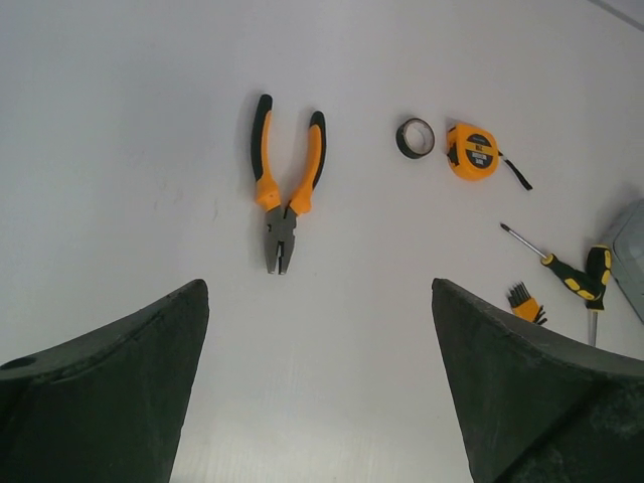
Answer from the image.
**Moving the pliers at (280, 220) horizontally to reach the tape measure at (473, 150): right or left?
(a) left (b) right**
b

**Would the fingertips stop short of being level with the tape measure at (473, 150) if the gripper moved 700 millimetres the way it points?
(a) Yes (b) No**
b

